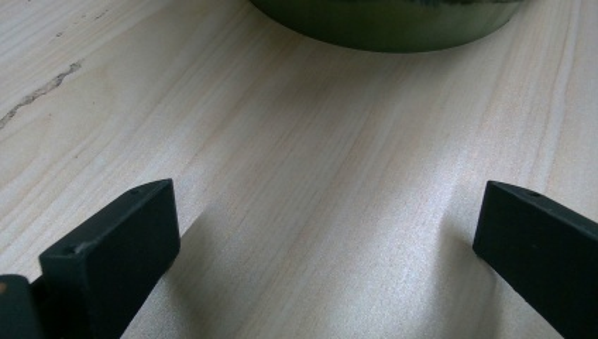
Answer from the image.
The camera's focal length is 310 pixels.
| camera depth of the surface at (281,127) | 11.7 centimetres |
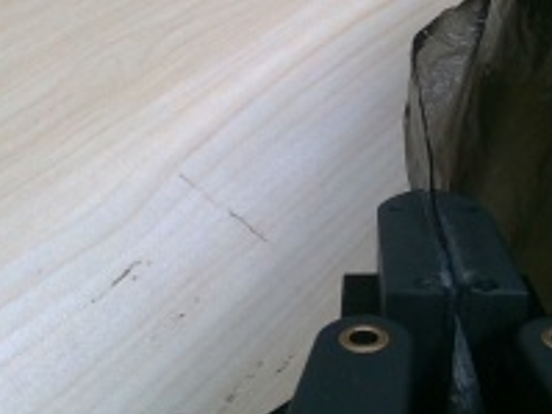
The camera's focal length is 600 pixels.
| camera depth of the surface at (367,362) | 6.7 centimetres |
